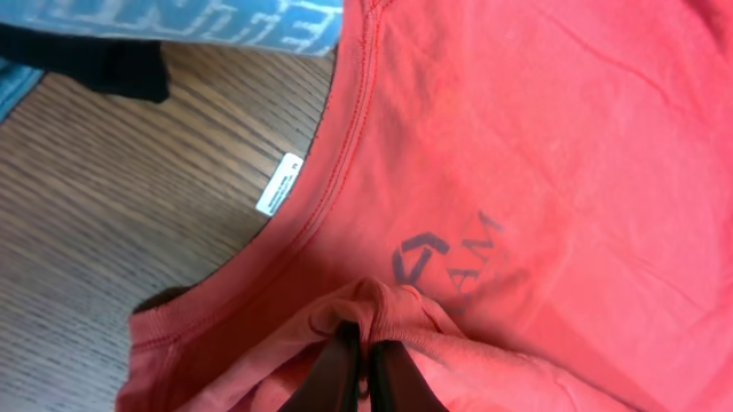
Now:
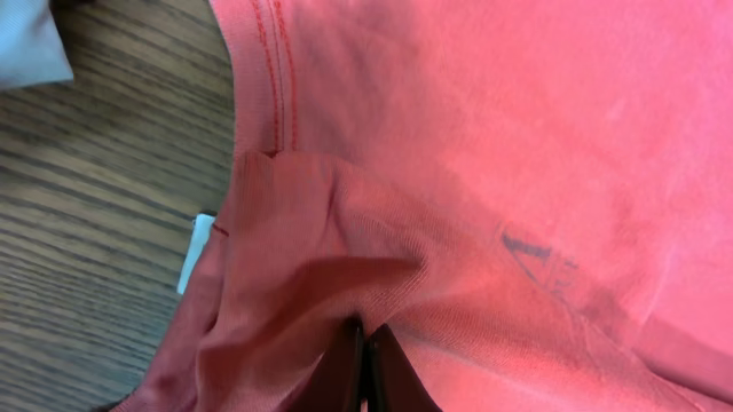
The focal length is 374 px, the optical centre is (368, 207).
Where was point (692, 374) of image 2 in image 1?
[573, 326]
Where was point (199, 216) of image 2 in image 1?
[288, 154]
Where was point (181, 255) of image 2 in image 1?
[266, 177]
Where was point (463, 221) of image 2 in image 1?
[459, 194]
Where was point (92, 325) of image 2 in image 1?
[184, 218]
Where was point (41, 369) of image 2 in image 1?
[133, 247]
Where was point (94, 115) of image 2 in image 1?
[231, 60]
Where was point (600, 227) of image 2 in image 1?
[537, 216]
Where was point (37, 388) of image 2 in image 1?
[125, 262]
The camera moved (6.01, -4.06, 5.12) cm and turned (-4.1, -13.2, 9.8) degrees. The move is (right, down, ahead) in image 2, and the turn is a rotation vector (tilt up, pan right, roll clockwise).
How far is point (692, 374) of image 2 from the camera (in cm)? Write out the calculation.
In image 1: (573, 326)
Lens distortion: small
Corrected for the turn = (573, 326) rotated by (4.1, 13.2, -9.8) degrees = (717, 266)
Disparity in y = 266 - 374 = -108 px
Pixels from centre = 266 - 207 = 59 px
Depth = (focal length * move down - pixels from centre * move ahead) / disparity = (374 * (-4.06) - 59 * 5.12) / (-108) = (-1518.44 - 302.08) / (-108) = -1820.52 / (-108) = 16.9 cm
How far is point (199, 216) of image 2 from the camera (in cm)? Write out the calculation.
In image 1: (288, 154)
Lens distortion: small
Corrected for the turn = (288, 154) rotated by (4.1, 13.2, -9.8) degrees = (365, 135)
Disparity in x = 365 - 199 = 166 px
Pixels from centre = 365 - 368 = -3 px
Depth = (focal length * move right - pixels from centre * move ahead) / disparity = (374 * 6.01 - (-3) * 5.12) / 166 = (2247.74 - (-15.36)) / 166 = 2263.1 / 166 = 13.6 cm
